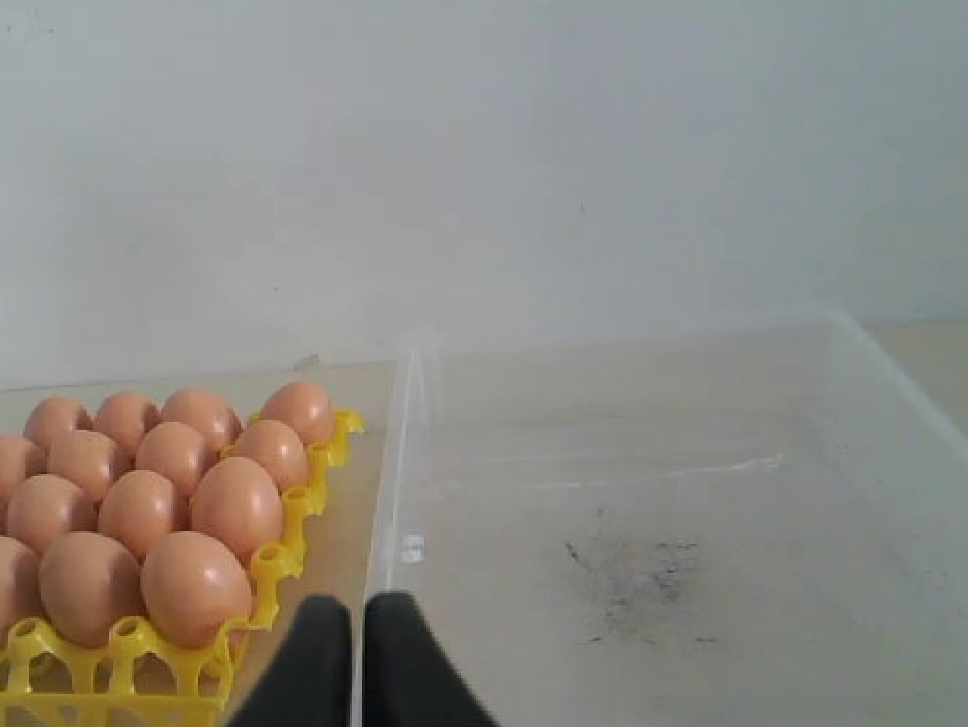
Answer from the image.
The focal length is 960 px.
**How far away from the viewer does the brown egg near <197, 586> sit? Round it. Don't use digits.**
Sixteen inches

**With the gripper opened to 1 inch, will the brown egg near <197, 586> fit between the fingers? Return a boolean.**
False

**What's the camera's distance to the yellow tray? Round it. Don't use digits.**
Sixteen inches

